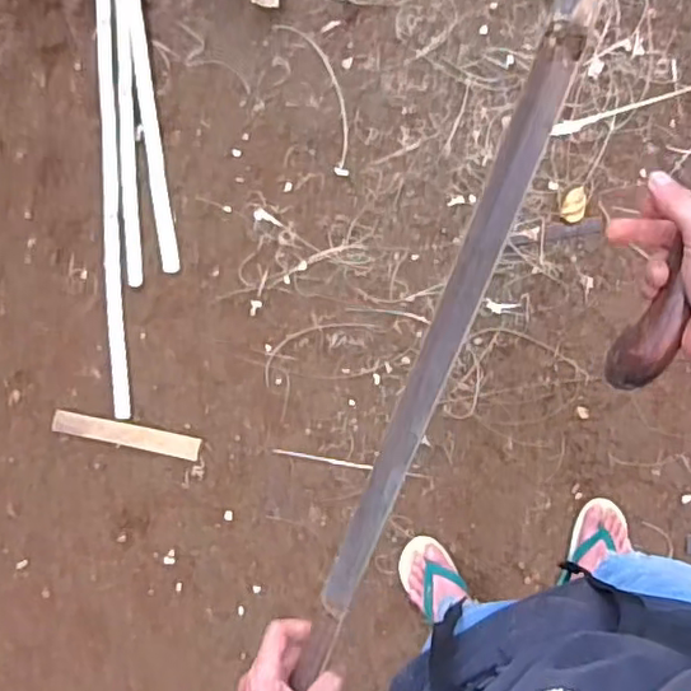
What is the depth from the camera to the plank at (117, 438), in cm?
157.6
